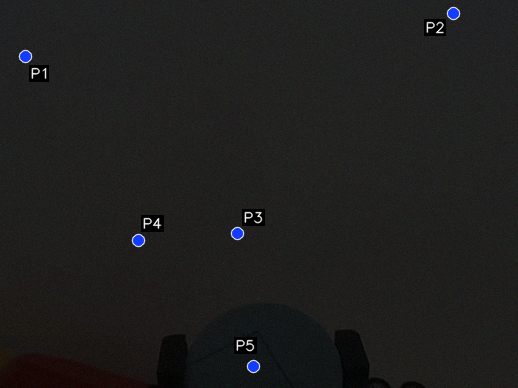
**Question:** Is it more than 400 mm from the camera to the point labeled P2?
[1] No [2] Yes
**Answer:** 1

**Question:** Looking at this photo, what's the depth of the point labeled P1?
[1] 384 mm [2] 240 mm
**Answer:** 1

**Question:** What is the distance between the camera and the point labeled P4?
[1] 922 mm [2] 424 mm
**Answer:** 2

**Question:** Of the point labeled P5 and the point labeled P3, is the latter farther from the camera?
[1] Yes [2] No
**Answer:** 1

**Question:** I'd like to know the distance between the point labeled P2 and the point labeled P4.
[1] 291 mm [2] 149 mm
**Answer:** 1

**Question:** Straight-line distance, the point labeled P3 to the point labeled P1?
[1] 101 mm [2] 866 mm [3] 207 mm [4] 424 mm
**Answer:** 3

